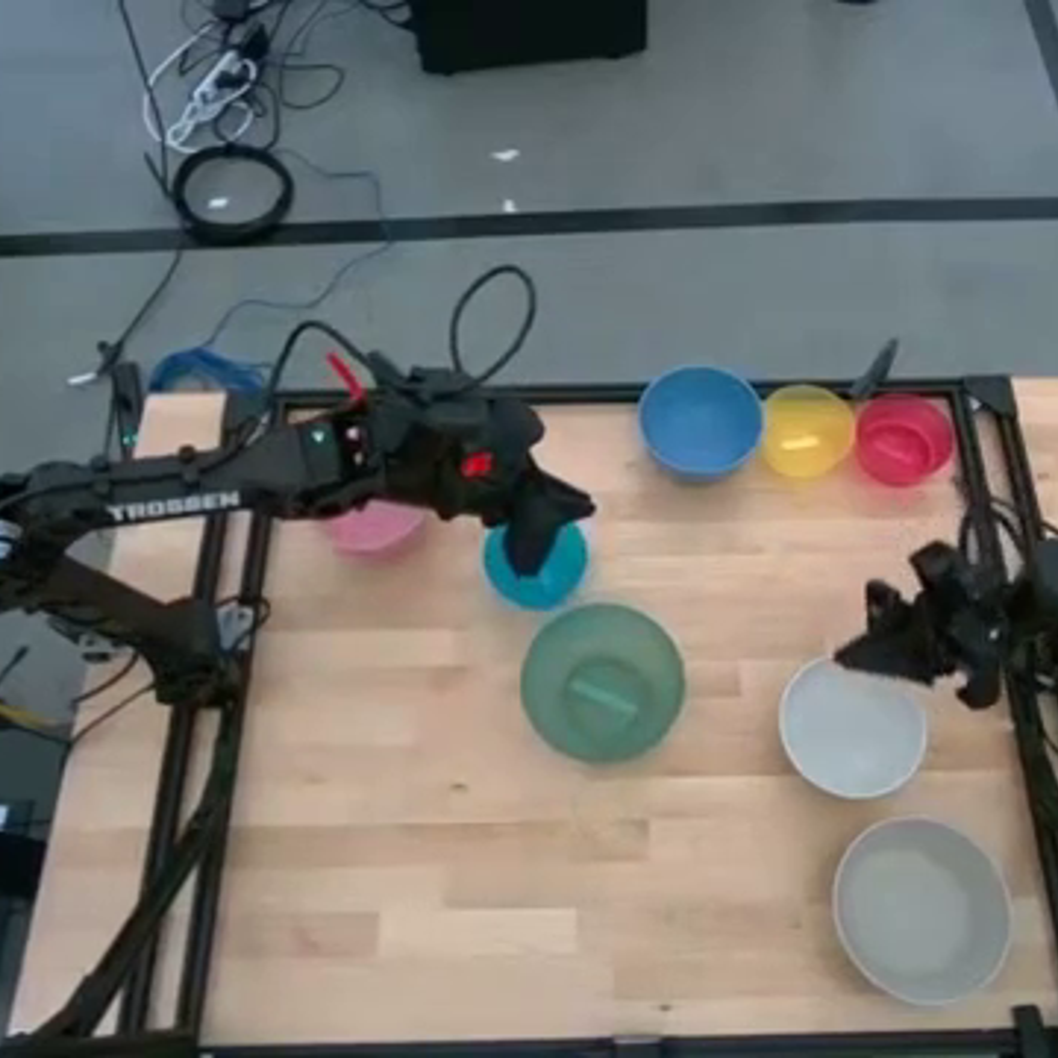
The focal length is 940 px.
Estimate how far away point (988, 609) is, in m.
0.837
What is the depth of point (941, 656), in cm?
81.5
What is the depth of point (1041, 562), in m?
0.784
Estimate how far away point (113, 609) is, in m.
0.805
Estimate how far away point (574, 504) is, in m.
0.849
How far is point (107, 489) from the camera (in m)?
0.674
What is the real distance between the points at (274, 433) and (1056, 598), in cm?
65.1
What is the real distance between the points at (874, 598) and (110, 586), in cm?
70.8
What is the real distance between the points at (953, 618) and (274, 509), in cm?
57.9
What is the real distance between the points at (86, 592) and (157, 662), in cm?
13.7
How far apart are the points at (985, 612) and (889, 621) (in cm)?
8.5
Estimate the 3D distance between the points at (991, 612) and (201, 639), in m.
0.737
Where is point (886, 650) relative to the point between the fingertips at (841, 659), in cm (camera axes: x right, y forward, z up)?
3.6, -1.4, 1.0
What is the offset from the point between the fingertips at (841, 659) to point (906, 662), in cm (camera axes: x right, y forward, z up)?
5.7, -0.5, -0.2
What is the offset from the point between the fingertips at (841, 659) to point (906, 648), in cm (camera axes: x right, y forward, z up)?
5.5, -0.9, 1.2
